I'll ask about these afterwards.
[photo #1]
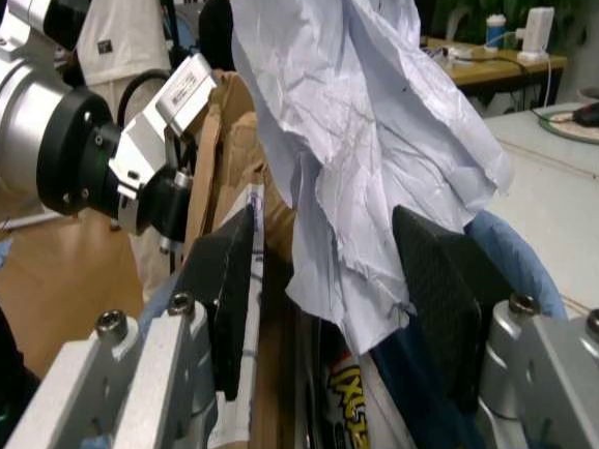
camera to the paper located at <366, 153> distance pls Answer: Its depth is about 5.6 inches.
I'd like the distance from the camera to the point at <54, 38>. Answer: It's 9.5 inches away.
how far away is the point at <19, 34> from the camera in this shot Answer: 8.9 inches from the camera.
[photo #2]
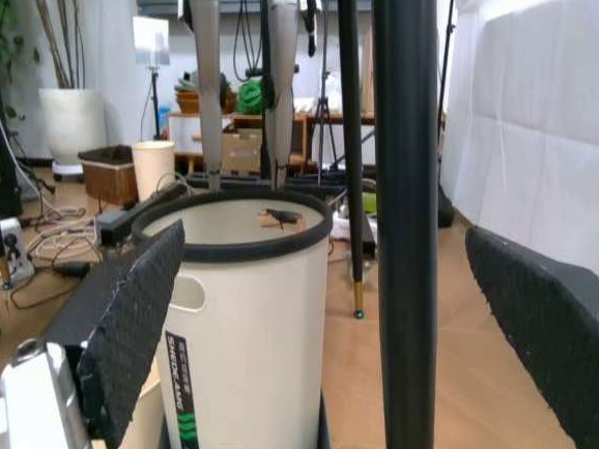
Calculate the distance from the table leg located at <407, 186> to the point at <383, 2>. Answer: Estimated: 4.0 inches.
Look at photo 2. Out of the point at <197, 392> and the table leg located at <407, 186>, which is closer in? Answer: The table leg located at <407, 186> is closer to the camera.
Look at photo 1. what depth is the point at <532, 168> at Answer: Its depth is about 24.6 inches.
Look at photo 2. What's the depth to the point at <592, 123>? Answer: I'd estimate 34.2 inches.
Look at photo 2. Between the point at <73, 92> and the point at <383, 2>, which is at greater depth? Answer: The point at <73, 92> is further.
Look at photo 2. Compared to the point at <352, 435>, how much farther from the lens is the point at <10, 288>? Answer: Estimated 18.8 inches.
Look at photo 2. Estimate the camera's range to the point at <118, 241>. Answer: Close to 49.8 inches.
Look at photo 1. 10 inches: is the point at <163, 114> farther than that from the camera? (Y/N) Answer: N
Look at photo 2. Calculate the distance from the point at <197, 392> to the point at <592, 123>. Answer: The distance is about 41.5 inches.
